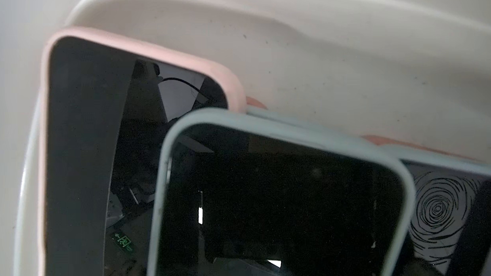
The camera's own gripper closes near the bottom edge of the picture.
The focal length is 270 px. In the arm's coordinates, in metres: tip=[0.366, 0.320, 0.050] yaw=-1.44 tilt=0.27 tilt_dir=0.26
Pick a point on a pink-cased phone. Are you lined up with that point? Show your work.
Pink-cased phone: pixel (85, 151)
Where the gripper would land: (280, 216)
Offset right in the image ≈ -0.073 m
Offset up in the image ≈ 0.038 m
Image right, in the arm's axes = (cos(yaw), sin(yaw)) = (cos(-1.44), sin(-1.44)) = (0.130, -0.991)
Image up, in the arm's axes = (-sin(yaw), cos(yaw)) = (0.991, 0.130)
Move = offset right × image right + offset up × image up = -0.073 × (0.130, -0.991) + 0.038 × (0.991, 0.130) = (0.028, 0.077) m
New position = tip + move = (0.366, 0.320) + (0.028, 0.077) = (0.394, 0.397) m
Length of the move = √(0.028² + 0.077²) = 0.082 m
Lined up (within 0.02 m)? 0.082 ≥ 0.02, so no
